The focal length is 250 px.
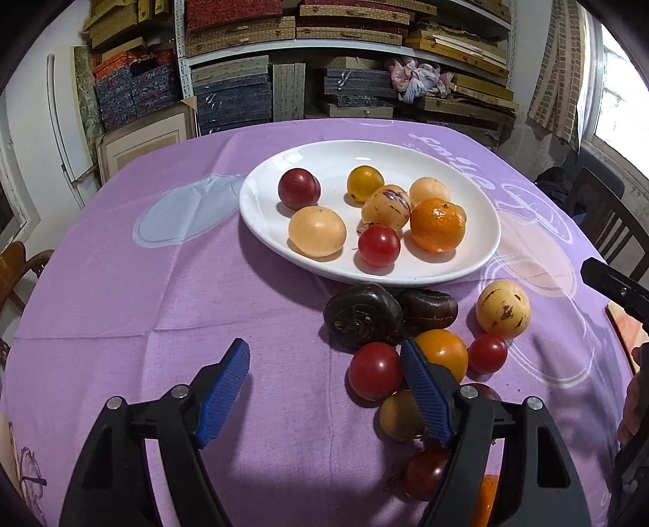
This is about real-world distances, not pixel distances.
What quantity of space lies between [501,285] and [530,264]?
0.123 metres

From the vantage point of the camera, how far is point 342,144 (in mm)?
303

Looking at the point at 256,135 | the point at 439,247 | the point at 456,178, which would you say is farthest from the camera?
the point at 256,135

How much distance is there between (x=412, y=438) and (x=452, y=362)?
0.044m

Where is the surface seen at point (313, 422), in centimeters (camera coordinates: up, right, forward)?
(-8.1, -0.7, 12.1)

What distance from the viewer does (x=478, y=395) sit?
0.066 metres

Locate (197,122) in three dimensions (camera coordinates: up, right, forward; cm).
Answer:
(76.5, -63.9, 94.4)

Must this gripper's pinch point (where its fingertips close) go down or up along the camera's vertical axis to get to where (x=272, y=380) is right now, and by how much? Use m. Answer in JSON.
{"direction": "down", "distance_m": 0.028}

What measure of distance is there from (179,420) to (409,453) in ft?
0.383

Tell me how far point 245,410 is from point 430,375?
104mm

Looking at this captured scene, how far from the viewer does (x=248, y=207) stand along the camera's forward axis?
19.5 cm

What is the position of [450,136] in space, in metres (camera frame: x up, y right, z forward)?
(0.363, 0.322, 0.516)

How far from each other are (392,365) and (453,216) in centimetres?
12.5

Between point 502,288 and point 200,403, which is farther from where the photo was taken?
point 502,288

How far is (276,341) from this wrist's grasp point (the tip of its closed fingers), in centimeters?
4.1

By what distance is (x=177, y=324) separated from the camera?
161 mm

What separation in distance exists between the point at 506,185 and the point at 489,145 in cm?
130.0

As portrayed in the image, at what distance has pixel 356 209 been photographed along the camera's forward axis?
243mm

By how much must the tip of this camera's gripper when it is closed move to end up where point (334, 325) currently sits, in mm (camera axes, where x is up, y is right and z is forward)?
(7, 5, 9)

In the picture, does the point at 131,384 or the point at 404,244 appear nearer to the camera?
the point at 131,384

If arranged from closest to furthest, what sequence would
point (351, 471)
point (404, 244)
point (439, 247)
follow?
point (351, 471) < point (439, 247) < point (404, 244)

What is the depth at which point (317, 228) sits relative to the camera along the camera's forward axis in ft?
0.581

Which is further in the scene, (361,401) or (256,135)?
(256,135)

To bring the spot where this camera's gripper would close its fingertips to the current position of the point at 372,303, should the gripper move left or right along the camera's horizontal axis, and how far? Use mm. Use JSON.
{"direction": "right", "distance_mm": 25}

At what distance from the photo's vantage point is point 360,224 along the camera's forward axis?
225 mm

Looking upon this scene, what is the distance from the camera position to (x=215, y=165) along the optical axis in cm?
35.3

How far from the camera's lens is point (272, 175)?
0.845 feet
